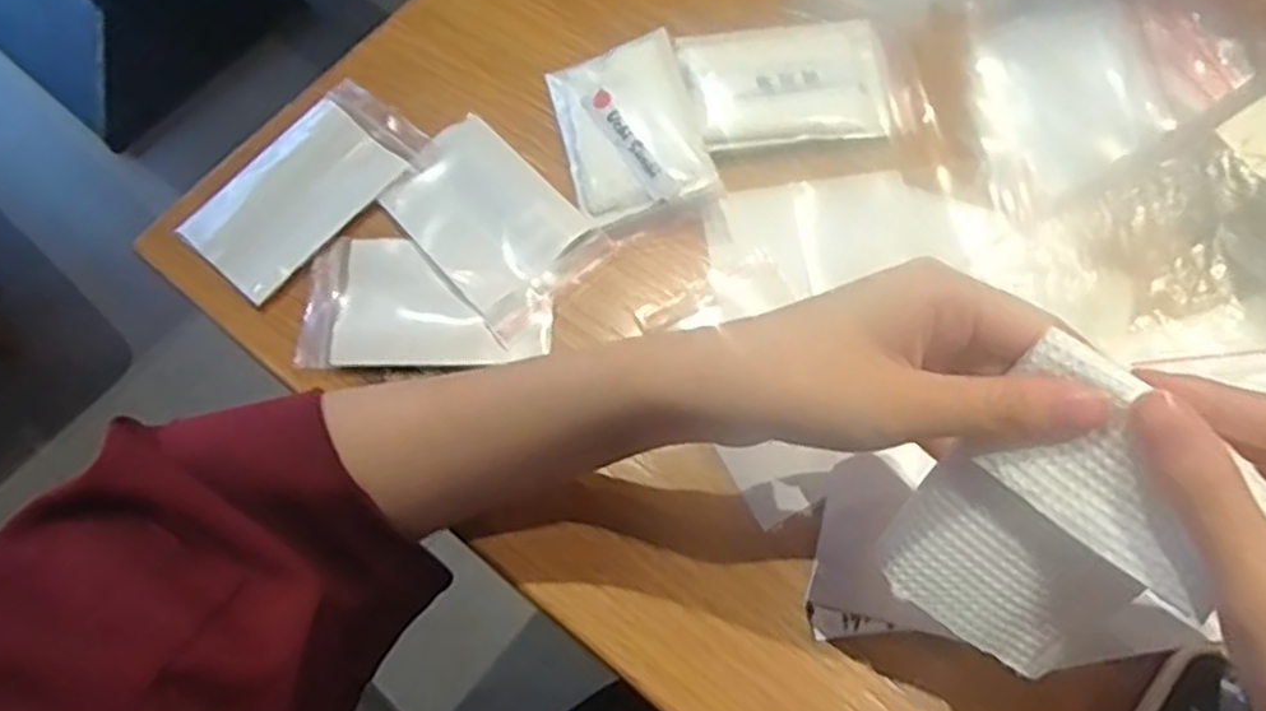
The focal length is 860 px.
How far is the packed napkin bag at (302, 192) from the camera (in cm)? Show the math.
Edge pixels: (216, 269), (391, 110)
Real span ≈ 11.5 cm
Span in pixels = √((391 − 216)² + (269 − 110)²) = 236 px
Distance = focal length × real span / span in pixels = 860 × 11.5 / 236 = 41.9 cm
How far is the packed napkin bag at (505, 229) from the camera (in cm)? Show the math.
Edge pixels: (422, 152), (555, 288)
Real span ≈ 9.0 cm
Span in pixels = √((555 − 422)² + (288 − 152)²) = 190 px
Distance = focal length × real span / span in pixels = 860 × 9.0 / 190 = 40.7 cm
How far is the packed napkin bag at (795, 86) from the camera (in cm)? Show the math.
Edge pixels: (694, 92), (885, 74)
Real span ≈ 9.4 cm
Span in pixels = √((885 − 694)² + (92 − 74)²) = 192 px
Distance = focal length × real span / span in pixels = 860 × 9.4 / 192 = 42.1 cm
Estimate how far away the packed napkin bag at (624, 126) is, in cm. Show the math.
Edge pixels: (628, 41), (677, 203)
Real span ≈ 8.3 cm
Span in pixels = √((677 − 628)² + (203 − 41)²) = 169 px
Distance = focal length × real span / span in pixels = 860 × 8.3 / 169 = 42.2 cm
